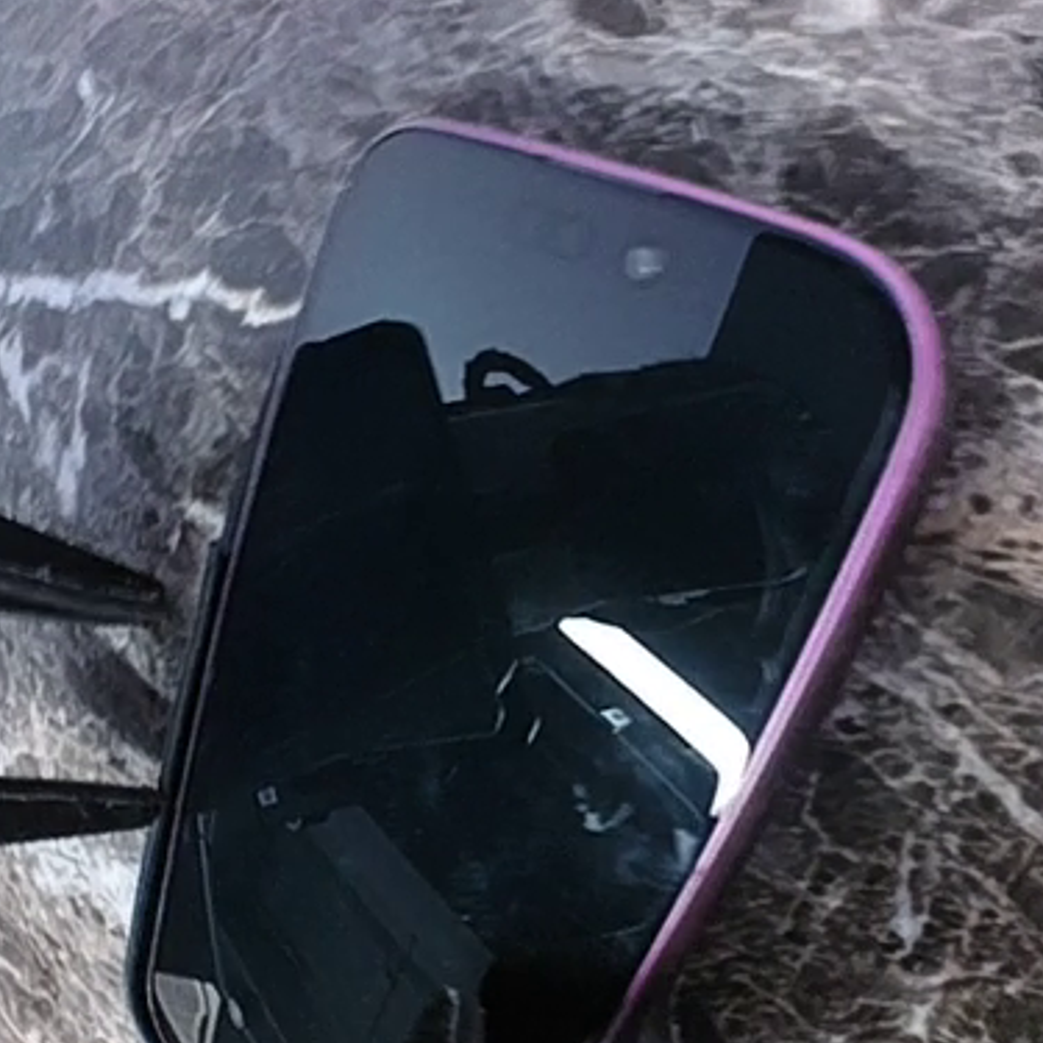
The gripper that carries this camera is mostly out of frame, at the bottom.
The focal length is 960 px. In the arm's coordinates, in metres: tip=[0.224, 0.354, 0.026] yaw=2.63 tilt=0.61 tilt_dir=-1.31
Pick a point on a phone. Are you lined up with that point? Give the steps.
Phone: at (579, 490)
Spot straight below the gripper: (561, 1031)
Offset right in the picture ≈ 0.004 m
Offset up in the picture ≈ 0.057 m
Picture right, in the arm's axes = (cos(yaw), sin(yaw)) = (cos(2.63), sin(2.63)) = (-0.872, 0.490)
Picture up, in the arm's axes = (-sin(yaw), cos(yaw)) = (-0.490, -0.872)
Move = offset right · picture right + offset up · picture up = 0.004 · (-0.872, 0.490) + 0.057 · (-0.490, -0.872) = (-0.031, -0.048) m
Goal = tip + move = (0.224, 0.354) + (-0.031, -0.048) = (0.193, 0.306) m
Distance to move = √((-0.031)² + (-0.048)²) = 0.057 m
Lined up (within 0.02 m)? 0.057 ≥ 0.02, so no
